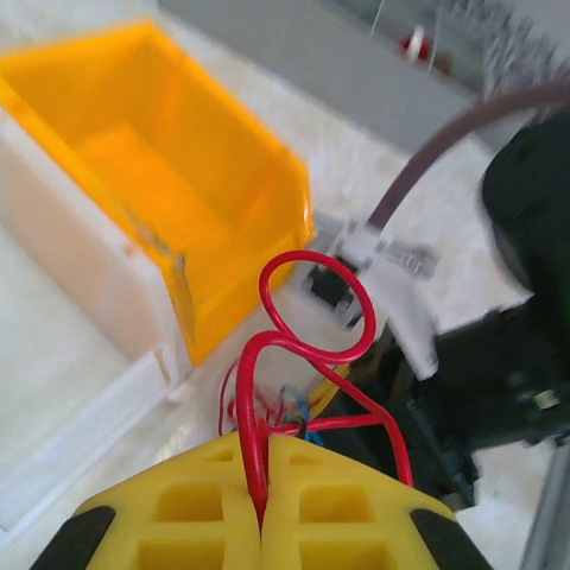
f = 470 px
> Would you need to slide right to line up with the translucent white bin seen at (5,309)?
Nope
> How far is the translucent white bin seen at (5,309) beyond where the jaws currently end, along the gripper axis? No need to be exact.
Approx. 15 centimeters
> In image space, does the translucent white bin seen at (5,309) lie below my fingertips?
Nope
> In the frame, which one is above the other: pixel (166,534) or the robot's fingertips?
The robot's fingertips
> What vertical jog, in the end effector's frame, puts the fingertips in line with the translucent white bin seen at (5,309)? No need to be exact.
5 centimeters down
